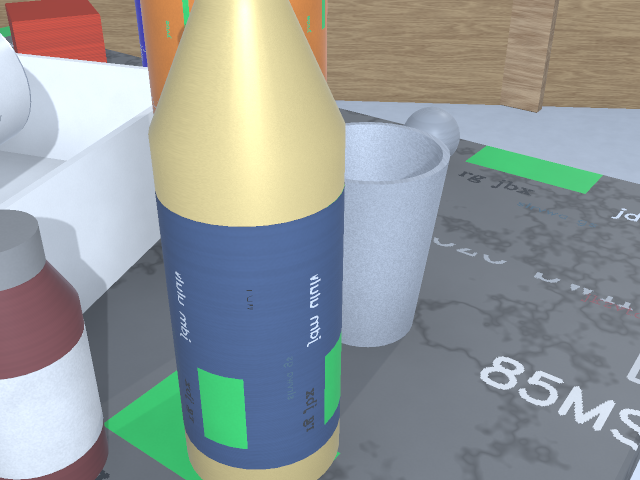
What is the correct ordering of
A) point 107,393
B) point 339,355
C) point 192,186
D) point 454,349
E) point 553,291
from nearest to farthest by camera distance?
1. point 192,186
2. point 339,355
3. point 107,393
4. point 454,349
5. point 553,291

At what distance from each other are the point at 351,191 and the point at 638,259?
0.20 meters

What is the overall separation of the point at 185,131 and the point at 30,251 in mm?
68

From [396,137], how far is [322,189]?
0.14 meters

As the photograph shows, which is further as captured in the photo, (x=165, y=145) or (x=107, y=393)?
(x=107, y=393)

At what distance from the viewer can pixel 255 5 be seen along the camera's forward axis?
0.19 meters

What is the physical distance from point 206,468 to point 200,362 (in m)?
0.05

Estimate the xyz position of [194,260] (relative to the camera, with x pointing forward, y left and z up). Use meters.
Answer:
(0.218, 0.037, -0.006)

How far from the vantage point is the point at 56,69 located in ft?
1.57

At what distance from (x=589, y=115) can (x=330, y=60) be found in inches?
39.37

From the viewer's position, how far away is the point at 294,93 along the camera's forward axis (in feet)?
0.66

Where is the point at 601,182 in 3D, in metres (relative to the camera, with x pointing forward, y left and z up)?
(0.491, -0.189, 0.039)

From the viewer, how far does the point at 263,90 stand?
197 millimetres

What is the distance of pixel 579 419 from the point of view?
11.75 inches

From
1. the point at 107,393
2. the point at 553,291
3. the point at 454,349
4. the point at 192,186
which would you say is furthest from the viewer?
the point at 553,291

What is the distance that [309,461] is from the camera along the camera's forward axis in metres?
0.26

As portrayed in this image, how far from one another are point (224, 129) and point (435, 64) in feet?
8.89

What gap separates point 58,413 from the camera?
24.6cm

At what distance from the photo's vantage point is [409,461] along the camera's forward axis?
279 mm

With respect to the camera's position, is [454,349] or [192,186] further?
[454,349]

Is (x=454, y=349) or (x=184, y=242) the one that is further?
(x=454, y=349)

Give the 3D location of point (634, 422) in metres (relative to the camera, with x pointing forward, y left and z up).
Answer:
(0.297, -0.128, -0.074)

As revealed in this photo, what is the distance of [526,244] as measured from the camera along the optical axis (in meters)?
0.42
